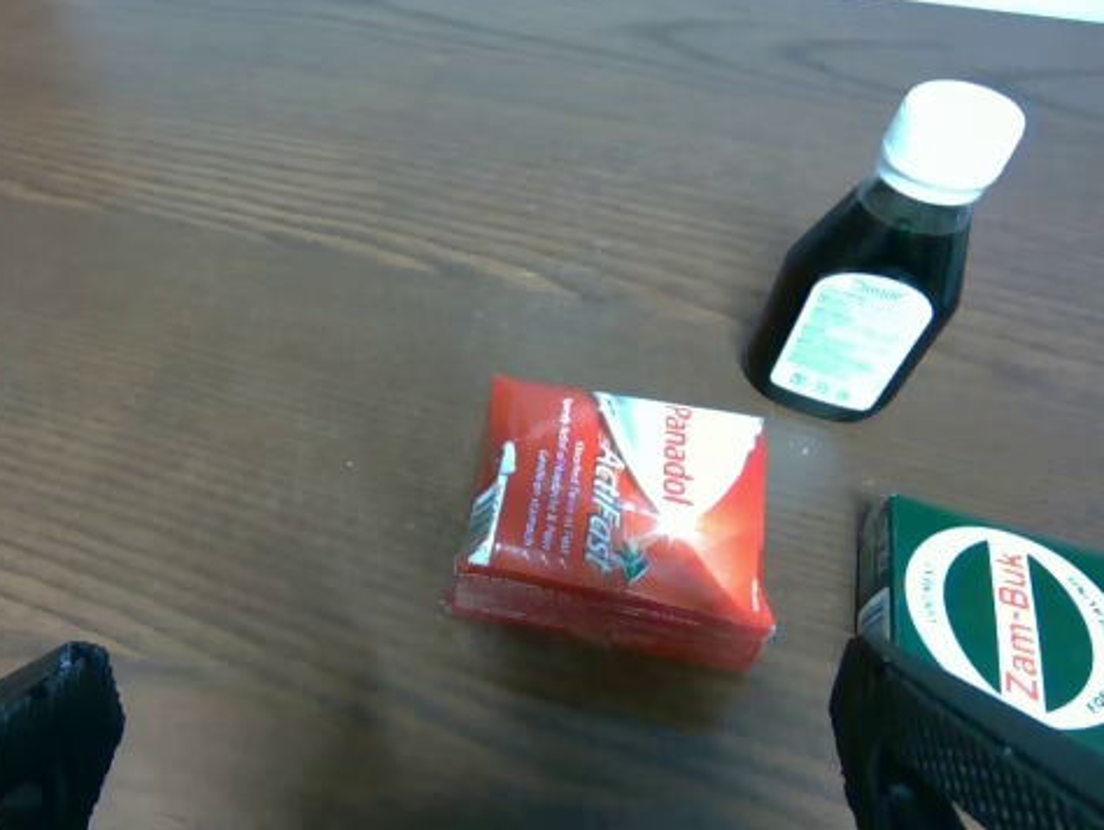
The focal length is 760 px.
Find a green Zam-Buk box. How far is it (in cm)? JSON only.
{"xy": [998, 600], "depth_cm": 20.0}
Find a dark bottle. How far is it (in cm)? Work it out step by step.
Location: (862, 301)
Opposite edges: (783, 405), (1002, 98)
Apparent size = √((1002 − 783)² + (405 − 98)²) = 377 px
Actual size ≈ 11.2 cm
Distance from the camera = focal length × actual size / apparent size = 760 × 11.2 / 377 = 22.6 cm
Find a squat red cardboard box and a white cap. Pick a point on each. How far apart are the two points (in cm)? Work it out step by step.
Squat red cardboard box: at (609, 553), depth ≈ 20.1 cm
White cap: at (956, 129), depth ≈ 19.7 cm
Offset across the image ≈ 14.4 cm
Depth offset = 20.1 − 19.7 = 0.4 cm
Straight-line distance = √(offset across the image² + depth offset²) = √(14.4² + 0.4²) = 14.4 cm
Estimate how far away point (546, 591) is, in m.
0.202
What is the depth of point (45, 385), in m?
0.277
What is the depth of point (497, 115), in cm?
39.6
